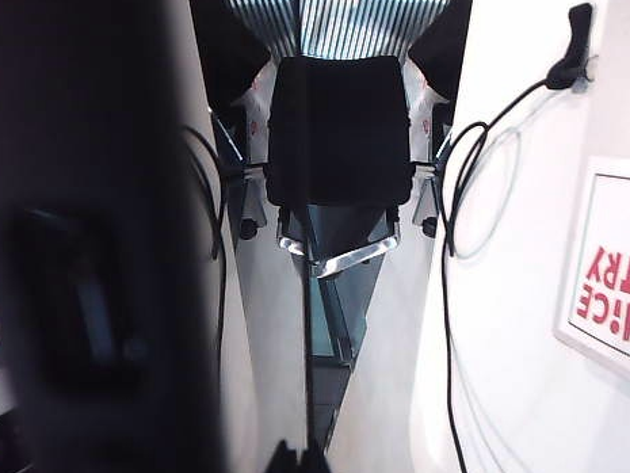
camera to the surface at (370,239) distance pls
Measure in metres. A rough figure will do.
1.7 m.
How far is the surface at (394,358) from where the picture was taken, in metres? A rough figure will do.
2.4 m.
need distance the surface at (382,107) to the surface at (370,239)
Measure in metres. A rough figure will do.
0.4 m.
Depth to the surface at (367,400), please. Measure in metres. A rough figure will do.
2.6 m.
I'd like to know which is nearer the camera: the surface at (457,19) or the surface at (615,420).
The surface at (615,420).
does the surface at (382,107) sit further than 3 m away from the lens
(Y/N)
N.
